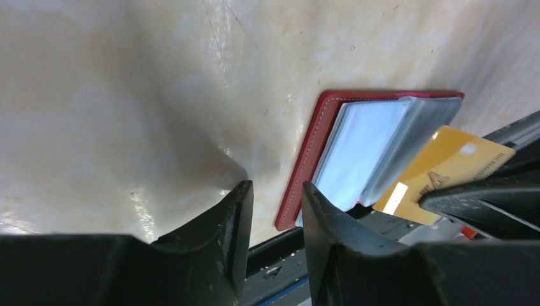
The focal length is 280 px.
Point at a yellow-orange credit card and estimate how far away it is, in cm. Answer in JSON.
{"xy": [458, 159], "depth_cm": 18.0}
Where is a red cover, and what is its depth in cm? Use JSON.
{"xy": [332, 98], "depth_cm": 14.1}
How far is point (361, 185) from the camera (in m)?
0.210
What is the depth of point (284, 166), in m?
0.159
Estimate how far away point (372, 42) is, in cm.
13.7
